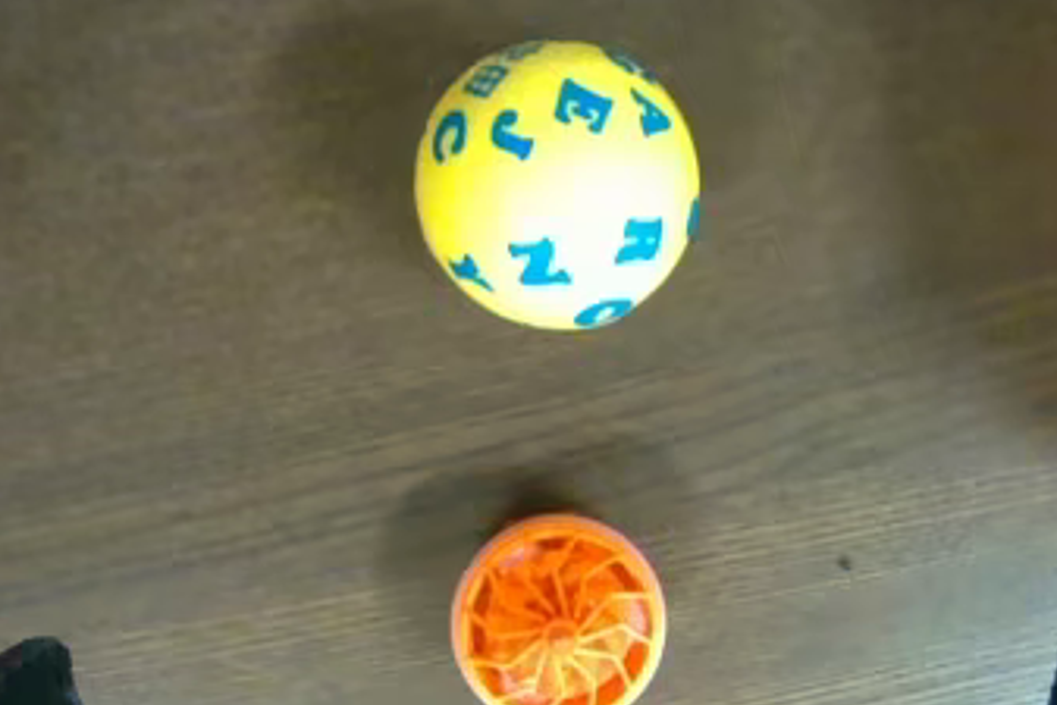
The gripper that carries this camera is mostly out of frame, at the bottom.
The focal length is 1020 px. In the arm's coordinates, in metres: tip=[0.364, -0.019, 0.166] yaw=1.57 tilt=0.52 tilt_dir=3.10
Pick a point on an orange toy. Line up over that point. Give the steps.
Orange toy: at (556, 621)
Where the gripper would land: (558, 511)
Gap right in the image: about 0.000 m
Gap up in the image: about -0.025 m
Image right, in the arm's axes = (cos(yaw), sin(yaw)) = (cos(1.57), sin(1.57)) = (0.001, 1.000)
Image up, in the arm's axes = (-sin(yaw), cos(yaw)) = (-1.000, 0.001)
Move = gap right * image right + gap up * image up = 0.000 * (0.001, 1.000) + (-0.025) * (-1.000, 0.001) = (0.025, 0.000) m
Target = tip + move = (0.364, -0.019) + (0.025, 0.000) = (0.389, -0.019) m
Length of the move = sqrt(0.025^2 + 0.000^2) = 0.025 m
Lined up already (within 0.02 m)? 0.025 >= 0.02, so no
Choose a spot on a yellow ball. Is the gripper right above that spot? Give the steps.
Yellow ball: at (556, 167)
Where the gripper would land: (558, 511)
Gap right in the image: about -0.001 m
Gap up in the image: about 0.075 m
Image right, in the arm's axes = (cos(yaw), sin(yaw)) = (cos(1.57), sin(1.57)) = (0.001, 1.000)
Image up, in the arm's axes = (-sin(yaw), cos(yaw)) = (-1.000, 0.001)
Move = gap right * image right + gap up * image up = -0.001 * (0.001, 1.000) + 0.075 * (-1.000, 0.001) = (-0.075, -0.001) m
Target = tip + move = (0.364, -0.019) + (-0.075, -0.001) = (0.289, -0.020) m
Length of the move = sqrt((-0.075)^2 + (-0.001)^2) = 0.075 m
Lined up (within 0.02 m)? 0.075 >= 0.02, so no
